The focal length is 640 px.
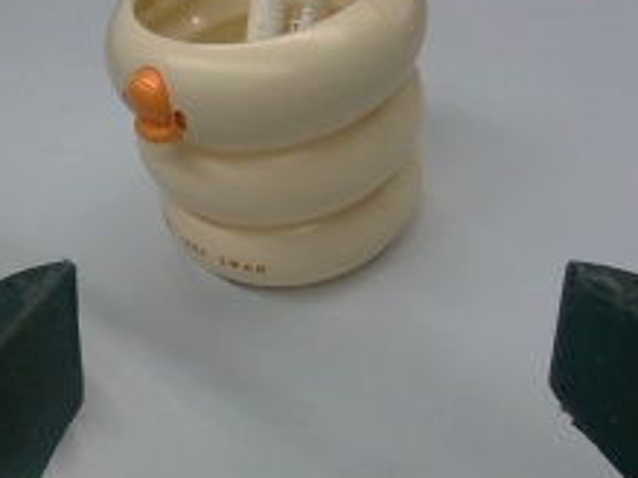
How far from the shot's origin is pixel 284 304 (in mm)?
234

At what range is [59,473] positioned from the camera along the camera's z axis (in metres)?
0.195

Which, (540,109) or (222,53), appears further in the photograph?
(540,109)

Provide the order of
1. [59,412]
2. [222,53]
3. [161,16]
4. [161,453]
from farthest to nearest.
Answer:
[161,16] → [161,453] → [222,53] → [59,412]

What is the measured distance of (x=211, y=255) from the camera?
0.224 m

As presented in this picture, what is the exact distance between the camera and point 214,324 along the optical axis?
9.04 inches

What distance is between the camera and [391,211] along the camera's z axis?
0.225 metres

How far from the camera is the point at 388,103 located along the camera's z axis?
19.5cm

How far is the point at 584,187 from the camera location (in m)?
0.258

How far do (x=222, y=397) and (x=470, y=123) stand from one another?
0.546 feet

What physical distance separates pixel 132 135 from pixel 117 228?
0.066m

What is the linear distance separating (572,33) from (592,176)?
10.5 centimetres

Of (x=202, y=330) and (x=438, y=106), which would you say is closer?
(x=202, y=330)

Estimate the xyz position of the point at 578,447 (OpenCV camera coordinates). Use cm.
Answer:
(7.4, 6.0, 18.9)

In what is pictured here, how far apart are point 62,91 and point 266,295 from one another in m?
0.199

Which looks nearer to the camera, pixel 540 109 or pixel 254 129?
pixel 254 129

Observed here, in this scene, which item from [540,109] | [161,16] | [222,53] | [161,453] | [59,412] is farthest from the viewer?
[540,109]

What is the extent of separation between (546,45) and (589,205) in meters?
0.113

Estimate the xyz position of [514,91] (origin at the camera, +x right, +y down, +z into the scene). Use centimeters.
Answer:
(8.9, -6.8, 30.5)

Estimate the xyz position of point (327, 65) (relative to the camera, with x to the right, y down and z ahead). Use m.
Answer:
(0.002, -0.047, 0.173)

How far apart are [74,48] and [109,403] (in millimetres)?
258

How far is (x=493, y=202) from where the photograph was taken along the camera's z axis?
0.258 m

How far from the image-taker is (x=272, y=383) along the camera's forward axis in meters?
0.211
